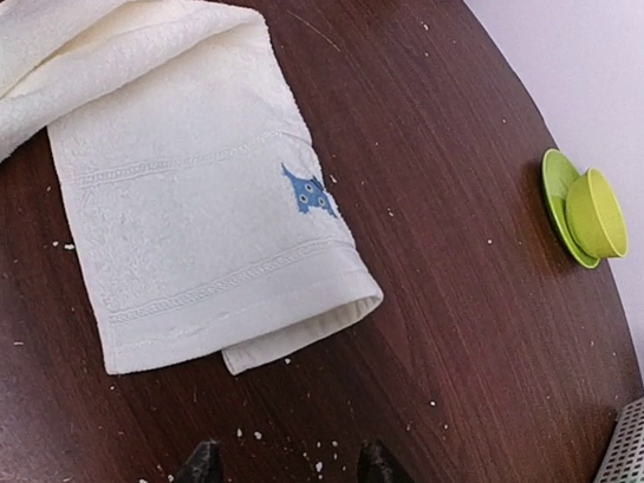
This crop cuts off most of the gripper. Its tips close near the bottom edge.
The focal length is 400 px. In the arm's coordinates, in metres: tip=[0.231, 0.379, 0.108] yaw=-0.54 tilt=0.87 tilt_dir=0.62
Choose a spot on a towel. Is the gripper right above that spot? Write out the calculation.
Towel: at (213, 239)
Where the gripper would land: (204, 428)
Offset right in the picture ≈ -0.002 m
Offset up in the picture ≈ 0.090 m
Picture right, in the arm's axes = (cos(yaw), sin(yaw)) = (cos(-0.54), sin(-0.54)) = (0.858, -0.514)
Picture up, in the arm's axes = (-sin(yaw), cos(yaw)) = (0.514, 0.858)
Move = offset right × picture right + offset up × picture up = -0.002 × (0.858, -0.514) + 0.090 × (0.514, 0.858) = (0.045, 0.078) m
Goal = tip + move = (0.231, 0.379) + (0.045, 0.078) = (0.276, 0.457) m
Length of the move = √(0.045² + 0.078²) = 0.090 m
Lined up (within 0.02 m)? 0.090 ≥ 0.02, so no
